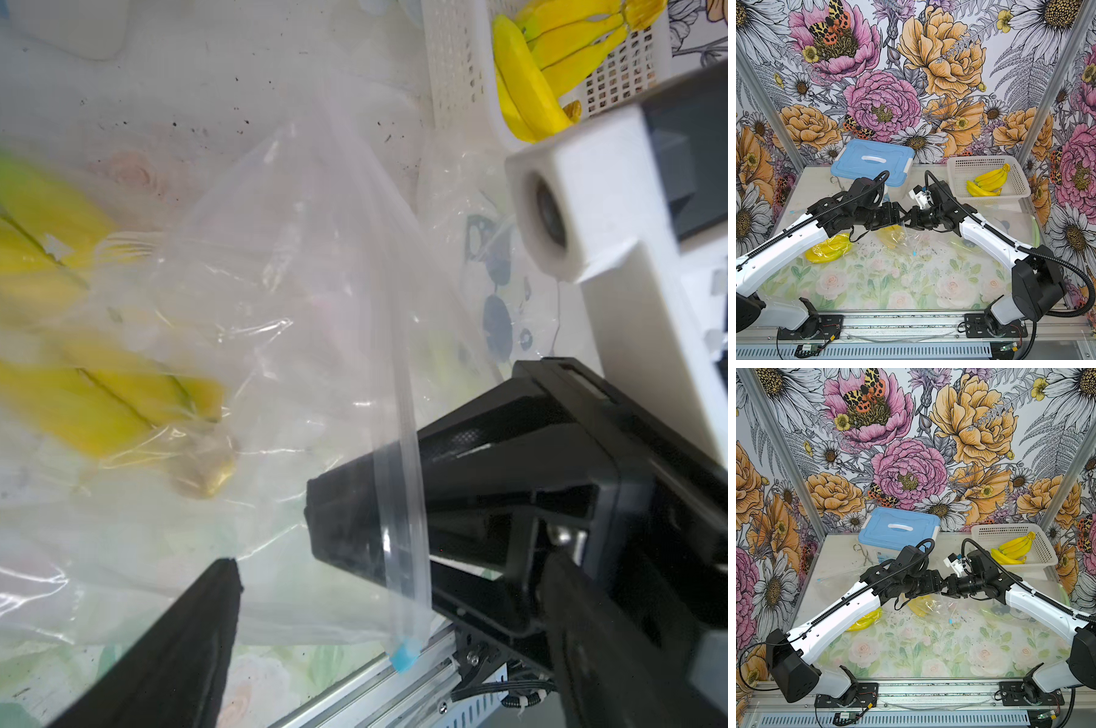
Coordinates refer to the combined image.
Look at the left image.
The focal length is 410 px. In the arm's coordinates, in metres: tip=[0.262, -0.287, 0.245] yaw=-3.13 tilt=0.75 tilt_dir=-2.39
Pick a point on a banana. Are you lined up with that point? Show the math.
Banana: pixel (78, 404)
Going straight down, the gripper lands at: (331, 530)
Error right in the picture: about -0.073 m
Error up in the picture: about 0.024 m
Picture right, in the arm's axes = (cos(yaw), sin(yaw)) = (cos(-3.13), sin(-3.13)) = (-1.000, -0.012)
Picture up, in the arm's axes = (-sin(yaw), cos(yaw)) = (0.012, -1.000)
Move = error right * picture right + error up * picture up = -0.073 * (-1.000, -0.012) + 0.024 * (0.012, -1.000) = (0.073, -0.023) m
Target = tip + move = (0.262, -0.287) + (0.073, -0.023) = (0.335, -0.310) m
Distance to move = sqrt(0.073^2 + (-0.023)^2) = 0.077 m
Lined up (within 0.02 m)? 0.077 >= 0.02, so no
